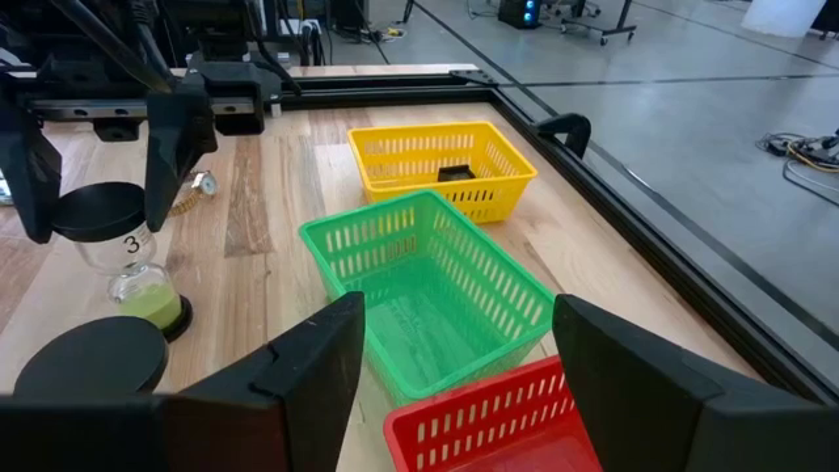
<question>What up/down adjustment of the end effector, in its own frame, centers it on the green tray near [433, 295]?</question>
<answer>102mm down</answer>
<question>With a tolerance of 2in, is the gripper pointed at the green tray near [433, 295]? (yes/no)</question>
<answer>no</answer>
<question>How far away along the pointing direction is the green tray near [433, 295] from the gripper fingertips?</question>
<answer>199mm</answer>
